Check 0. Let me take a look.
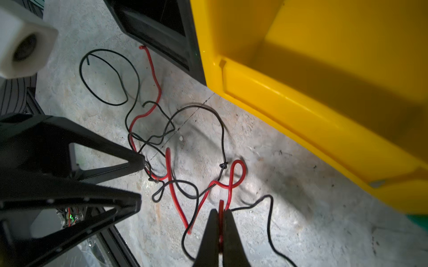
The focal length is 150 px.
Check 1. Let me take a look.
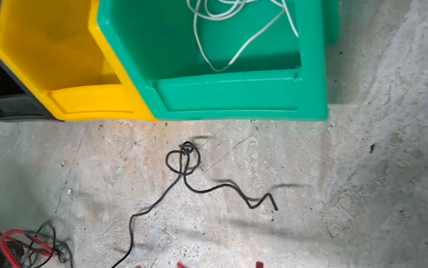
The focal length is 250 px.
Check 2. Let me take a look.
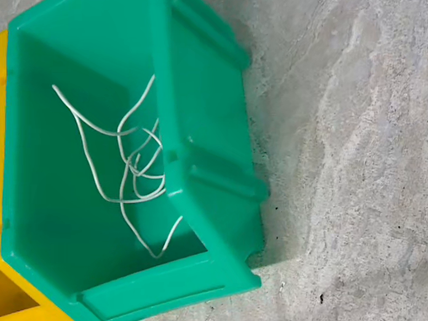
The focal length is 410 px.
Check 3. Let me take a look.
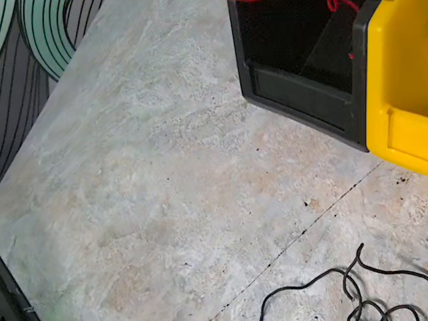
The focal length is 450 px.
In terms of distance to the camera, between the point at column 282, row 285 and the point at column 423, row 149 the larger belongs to the point at column 282, row 285.
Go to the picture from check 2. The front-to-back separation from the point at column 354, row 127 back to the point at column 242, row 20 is eight centimetres.
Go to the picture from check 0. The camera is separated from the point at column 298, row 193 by eleven centimetres.
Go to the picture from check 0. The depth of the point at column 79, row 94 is twenty-seven centimetres.
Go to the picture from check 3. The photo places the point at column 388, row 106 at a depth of twenty-three centimetres.
